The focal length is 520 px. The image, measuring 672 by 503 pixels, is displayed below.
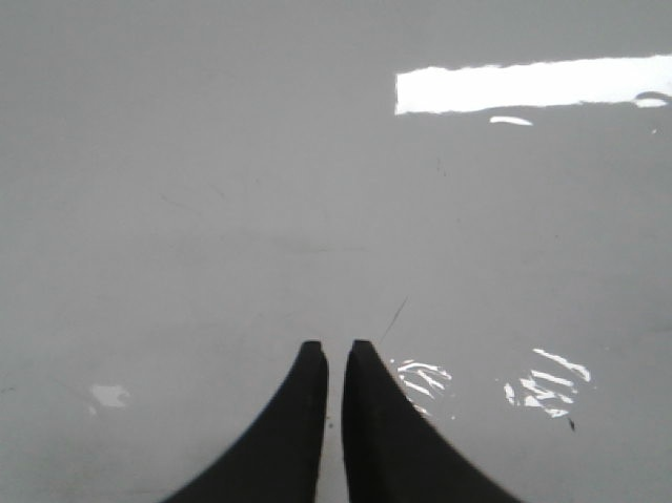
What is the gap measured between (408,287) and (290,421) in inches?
4.04

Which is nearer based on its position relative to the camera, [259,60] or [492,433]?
[492,433]

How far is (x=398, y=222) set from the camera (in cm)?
18.1

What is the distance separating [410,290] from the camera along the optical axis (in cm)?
17.7

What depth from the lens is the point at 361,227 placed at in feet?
0.597

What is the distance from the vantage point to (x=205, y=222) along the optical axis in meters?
0.185

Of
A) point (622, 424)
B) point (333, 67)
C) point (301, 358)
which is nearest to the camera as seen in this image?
point (301, 358)

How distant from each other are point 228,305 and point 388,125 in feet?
0.281

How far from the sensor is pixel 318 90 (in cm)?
19.1

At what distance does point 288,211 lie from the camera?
0.604ft

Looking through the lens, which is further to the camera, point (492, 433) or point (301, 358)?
point (492, 433)

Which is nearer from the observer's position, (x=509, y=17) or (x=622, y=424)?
(x=622, y=424)

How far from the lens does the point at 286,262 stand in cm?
18.1

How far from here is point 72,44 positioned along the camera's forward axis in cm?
19.9

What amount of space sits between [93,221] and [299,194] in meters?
0.074

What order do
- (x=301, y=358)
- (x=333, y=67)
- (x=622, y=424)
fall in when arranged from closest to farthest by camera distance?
(x=301, y=358) → (x=622, y=424) → (x=333, y=67)

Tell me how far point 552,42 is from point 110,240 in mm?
176

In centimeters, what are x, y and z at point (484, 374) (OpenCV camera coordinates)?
(4.8, 4.0, 17.2)

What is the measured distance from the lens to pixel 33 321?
0.181 metres

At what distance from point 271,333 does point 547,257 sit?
97 mm

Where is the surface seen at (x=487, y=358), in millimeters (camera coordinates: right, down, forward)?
(50, 35, 172)

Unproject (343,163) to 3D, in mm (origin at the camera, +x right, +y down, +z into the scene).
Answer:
(3, -32, 186)

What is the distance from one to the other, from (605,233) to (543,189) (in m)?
0.025
